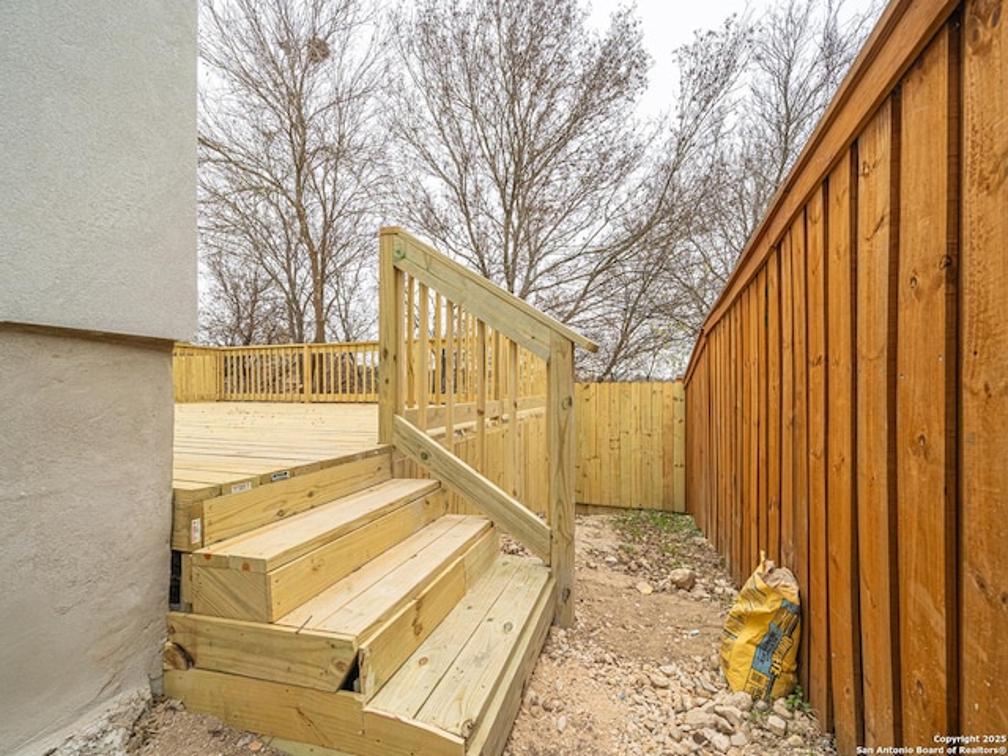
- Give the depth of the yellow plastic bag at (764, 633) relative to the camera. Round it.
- Roughly 184 cm from the viewpoint.
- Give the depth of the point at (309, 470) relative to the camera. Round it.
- Roughly 190 cm from the viewpoint.
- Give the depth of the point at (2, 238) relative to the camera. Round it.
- Roughly 119 cm from the viewpoint.
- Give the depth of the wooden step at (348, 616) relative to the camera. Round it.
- Roughly 143 cm from the viewpoint.
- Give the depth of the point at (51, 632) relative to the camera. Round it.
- Roughly 128 cm from the viewpoint.
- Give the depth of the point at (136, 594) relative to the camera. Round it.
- Roughly 144 cm from the viewpoint.
